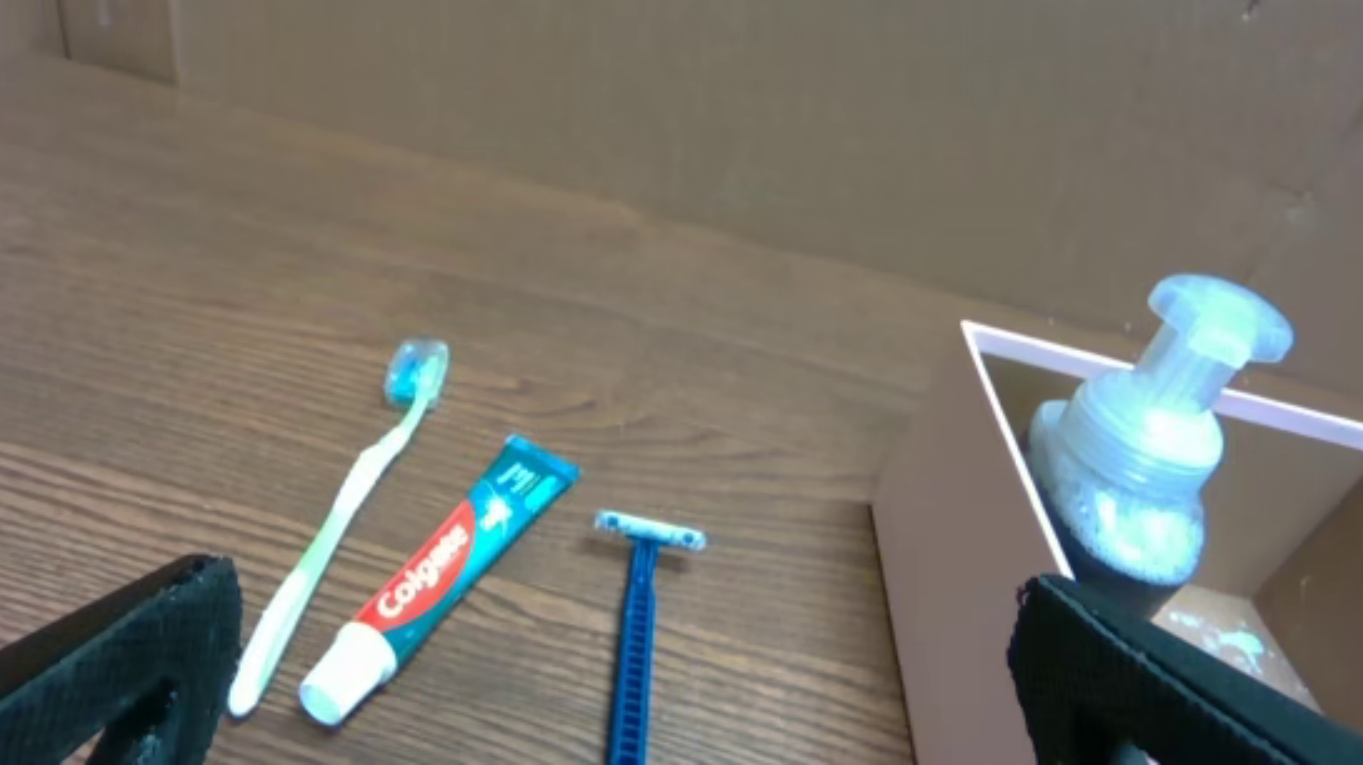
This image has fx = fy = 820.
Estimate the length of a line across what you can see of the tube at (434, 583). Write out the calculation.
Actual size ~ 2.2 cm
Edge pixels: (409, 560), (457, 604)
Apparent size = sqrt((457 - 409)**2 + (604 - 560)**2) = 65 px
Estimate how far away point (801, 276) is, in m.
0.58
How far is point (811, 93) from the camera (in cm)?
56.0
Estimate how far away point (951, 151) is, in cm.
56.4
